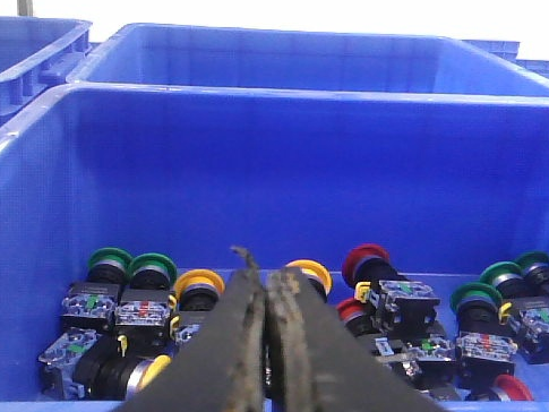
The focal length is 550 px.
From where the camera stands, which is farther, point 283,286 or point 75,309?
point 75,309

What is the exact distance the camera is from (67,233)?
0.402 meters

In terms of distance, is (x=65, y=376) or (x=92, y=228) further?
(x=92, y=228)

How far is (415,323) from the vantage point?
1.243ft

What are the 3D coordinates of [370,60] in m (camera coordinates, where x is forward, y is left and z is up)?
(0.736, -0.128, 0.194)

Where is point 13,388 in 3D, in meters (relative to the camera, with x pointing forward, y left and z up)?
(0.310, 0.144, -0.100)

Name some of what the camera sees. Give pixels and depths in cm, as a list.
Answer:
- red button (367, 265): 41.5 cm
- yellow button (198, 284): 41.2 cm

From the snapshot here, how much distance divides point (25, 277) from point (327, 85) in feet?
1.691

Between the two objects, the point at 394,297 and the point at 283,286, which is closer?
the point at 283,286

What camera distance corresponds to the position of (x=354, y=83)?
29.38 inches

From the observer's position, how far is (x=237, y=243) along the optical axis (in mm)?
467

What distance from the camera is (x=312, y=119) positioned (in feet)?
1.388

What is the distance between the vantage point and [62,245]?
394 mm

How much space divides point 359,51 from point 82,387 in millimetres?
552

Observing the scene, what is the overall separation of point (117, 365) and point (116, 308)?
52 millimetres

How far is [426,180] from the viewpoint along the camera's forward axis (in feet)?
1.491

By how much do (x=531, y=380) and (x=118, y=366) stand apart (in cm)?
27.5

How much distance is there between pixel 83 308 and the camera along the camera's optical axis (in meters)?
0.382
